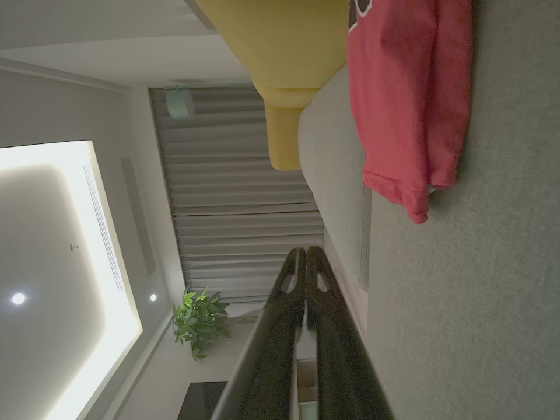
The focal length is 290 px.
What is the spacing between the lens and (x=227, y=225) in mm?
4007

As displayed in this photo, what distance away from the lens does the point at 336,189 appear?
0.735 m

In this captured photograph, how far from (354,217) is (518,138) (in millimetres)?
508

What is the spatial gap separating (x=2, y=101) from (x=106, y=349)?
254.4 cm

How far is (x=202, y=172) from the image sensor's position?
3.829 m

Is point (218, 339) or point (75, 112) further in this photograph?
point (218, 339)

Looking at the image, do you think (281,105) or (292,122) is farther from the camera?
(292,122)

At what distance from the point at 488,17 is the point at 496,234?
0.381 feet

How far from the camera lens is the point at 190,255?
4154 mm

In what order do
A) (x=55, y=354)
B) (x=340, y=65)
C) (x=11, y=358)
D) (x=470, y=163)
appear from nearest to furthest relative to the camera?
1. (x=470, y=163)
2. (x=340, y=65)
3. (x=11, y=358)
4. (x=55, y=354)

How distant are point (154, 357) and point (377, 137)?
4116mm

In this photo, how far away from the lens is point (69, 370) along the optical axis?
8.700ft

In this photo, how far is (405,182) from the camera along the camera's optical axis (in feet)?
0.669

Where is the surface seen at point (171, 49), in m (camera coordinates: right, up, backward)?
(-0.679, 1.010, -1.938)

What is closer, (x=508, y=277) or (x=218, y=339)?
(x=508, y=277)

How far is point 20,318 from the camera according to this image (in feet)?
7.371

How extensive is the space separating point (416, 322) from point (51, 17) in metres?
2.261

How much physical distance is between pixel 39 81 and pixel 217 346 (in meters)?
3.095

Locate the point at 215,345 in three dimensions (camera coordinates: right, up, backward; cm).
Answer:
(-80.0, -168.7, -351.3)

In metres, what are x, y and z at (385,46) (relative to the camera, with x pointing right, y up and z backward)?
(0.065, 0.101, -0.179)

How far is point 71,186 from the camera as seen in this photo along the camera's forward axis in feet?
9.419

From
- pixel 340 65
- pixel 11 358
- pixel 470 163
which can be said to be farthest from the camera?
pixel 11 358

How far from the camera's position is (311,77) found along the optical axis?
1155 mm
